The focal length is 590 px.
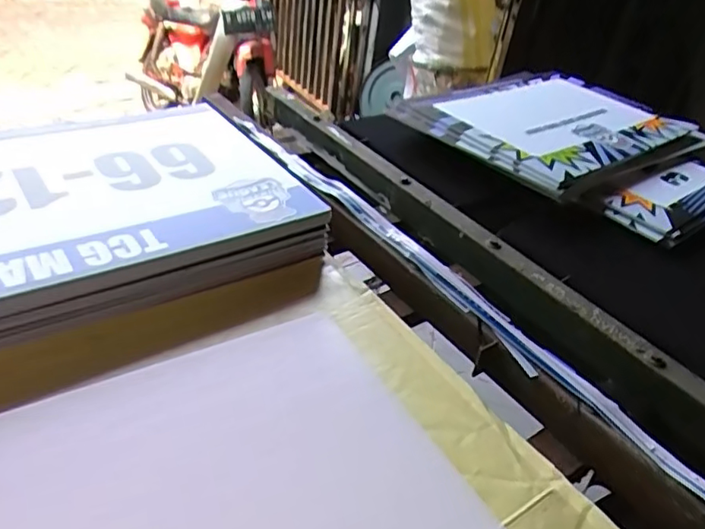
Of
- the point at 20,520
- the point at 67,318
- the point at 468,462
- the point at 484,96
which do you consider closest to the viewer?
the point at 20,520

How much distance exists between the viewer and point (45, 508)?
546 millimetres

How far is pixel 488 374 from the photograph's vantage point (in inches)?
28.08

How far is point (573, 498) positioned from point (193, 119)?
31.20 inches

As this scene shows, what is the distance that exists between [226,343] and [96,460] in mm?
177

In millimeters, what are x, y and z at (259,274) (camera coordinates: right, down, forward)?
(-128, 14, 823)

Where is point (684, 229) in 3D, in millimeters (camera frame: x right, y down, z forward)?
(579, -60, 1007)

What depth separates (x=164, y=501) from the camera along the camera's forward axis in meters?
0.571

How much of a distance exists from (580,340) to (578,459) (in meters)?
0.180

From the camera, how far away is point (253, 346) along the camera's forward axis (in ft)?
2.240

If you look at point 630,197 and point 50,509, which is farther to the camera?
point 630,197

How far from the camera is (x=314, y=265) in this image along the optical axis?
86.9cm

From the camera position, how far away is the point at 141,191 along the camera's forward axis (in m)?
0.837

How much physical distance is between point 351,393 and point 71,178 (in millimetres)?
489

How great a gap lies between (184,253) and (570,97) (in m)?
1.043

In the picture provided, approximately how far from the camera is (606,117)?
51.14 inches

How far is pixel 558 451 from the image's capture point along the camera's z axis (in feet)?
2.181

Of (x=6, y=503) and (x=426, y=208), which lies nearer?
(x=6, y=503)

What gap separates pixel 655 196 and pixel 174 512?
3.177 feet

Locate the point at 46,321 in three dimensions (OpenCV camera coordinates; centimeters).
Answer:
(-33.5, 6.3, 66.8)

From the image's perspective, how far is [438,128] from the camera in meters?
1.192

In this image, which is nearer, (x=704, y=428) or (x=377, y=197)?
(x=704, y=428)

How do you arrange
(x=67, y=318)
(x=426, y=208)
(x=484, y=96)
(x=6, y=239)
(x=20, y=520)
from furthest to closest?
(x=484, y=96) → (x=426, y=208) → (x=6, y=239) → (x=67, y=318) → (x=20, y=520)
